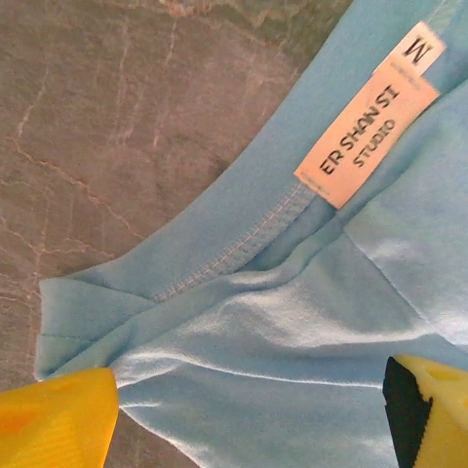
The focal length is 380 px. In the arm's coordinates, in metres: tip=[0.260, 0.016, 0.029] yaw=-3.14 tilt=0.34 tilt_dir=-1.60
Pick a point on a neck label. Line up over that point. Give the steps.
Neck label: at (366, 146)
Spot straight below the gripper: (248, 346)
Gap right in the image ~ 0.033 m
Gap up in the image ~ 0.057 m
Image right, in the arm's axes = (cos(yaw), sin(yaw)) = (cos(-3.14), sin(-3.14)) = (-1.000, -0.002)
Image up, in the arm's axes = (-sin(yaw), cos(yaw)) = (0.002, -1.000)
Move = gap right * image right + gap up * image up = 0.033 * (-1.000, -0.002) + 0.057 * (0.002, -1.000) = (-0.033, -0.057) m
New position = tip + move = (0.260, 0.016) + (-0.033, -0.057) = (0.227, -0.041) m
Length of the move = sqrt((-0.033)**2 + (-0.057)**2) = 0.066 m
Already lined up (within 0.02 m)? 0.066 >= 0.02, so no
